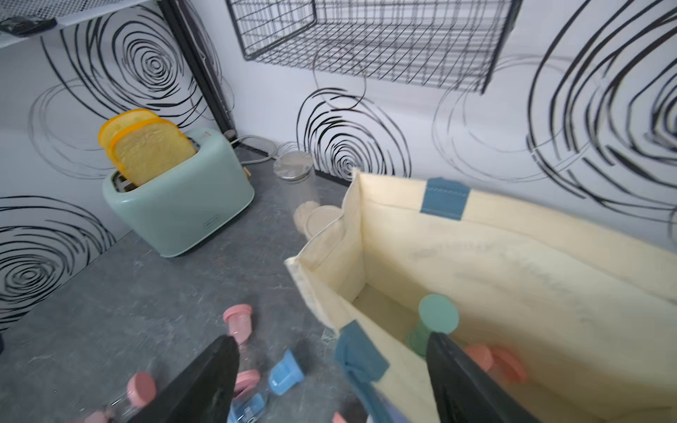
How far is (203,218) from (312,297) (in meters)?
0.389

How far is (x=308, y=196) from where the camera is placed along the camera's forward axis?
1.384ft

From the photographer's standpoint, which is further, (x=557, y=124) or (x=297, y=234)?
(x=297, y=234)

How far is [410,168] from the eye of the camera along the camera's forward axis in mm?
495

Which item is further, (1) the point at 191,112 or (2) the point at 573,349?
(1) the point at 191,112

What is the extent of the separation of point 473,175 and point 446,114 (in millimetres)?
117

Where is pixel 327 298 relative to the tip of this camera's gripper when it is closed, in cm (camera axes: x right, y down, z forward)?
(-0.5, 1.3, 9.2)

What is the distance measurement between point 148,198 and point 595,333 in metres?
0.583

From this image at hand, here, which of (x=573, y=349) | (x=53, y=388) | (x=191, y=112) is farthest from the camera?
(x=191, y=112)

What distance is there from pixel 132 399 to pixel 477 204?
1.565 feet

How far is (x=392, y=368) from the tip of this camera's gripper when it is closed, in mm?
110

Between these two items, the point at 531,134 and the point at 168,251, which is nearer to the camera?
the point at 531,134

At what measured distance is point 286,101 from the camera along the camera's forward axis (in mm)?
586

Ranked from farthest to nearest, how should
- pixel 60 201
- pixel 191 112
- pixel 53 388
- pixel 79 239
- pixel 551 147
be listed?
1. pixel 191 112
2. pixel 79 239
3. pixel 60 201
4. pixel 53 388
5. pixel 551 147

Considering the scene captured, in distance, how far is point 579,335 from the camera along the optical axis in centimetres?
22.0

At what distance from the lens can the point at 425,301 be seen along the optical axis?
0.946 ft

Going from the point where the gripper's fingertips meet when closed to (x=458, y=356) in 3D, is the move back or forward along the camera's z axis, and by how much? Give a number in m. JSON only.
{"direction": "back", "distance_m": 0.018}

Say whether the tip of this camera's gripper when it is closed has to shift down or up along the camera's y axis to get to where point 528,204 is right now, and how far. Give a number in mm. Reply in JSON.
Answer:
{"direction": "up", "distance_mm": 55}

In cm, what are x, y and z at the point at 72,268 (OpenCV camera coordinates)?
(-60.5, 12.5, 55.1)

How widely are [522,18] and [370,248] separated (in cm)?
31.5

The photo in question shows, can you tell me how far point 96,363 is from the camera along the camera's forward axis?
1.265 feet

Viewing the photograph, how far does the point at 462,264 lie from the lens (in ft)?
0.882

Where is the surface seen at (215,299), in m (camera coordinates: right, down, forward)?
(-0.211, 0.151, 0.430)

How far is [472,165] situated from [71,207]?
832 millimetres

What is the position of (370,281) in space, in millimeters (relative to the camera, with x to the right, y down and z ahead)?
(63, 110, 394)

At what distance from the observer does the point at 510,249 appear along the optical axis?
23.2cm

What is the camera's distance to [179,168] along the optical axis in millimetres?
416
